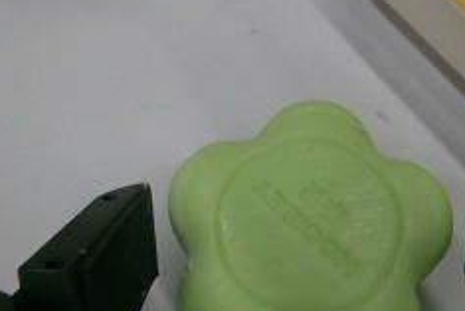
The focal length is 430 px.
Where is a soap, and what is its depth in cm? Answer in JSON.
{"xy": [311, 244], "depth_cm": 8.7}
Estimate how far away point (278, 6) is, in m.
0.155
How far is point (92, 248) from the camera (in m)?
0.069
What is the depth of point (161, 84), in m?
0.144
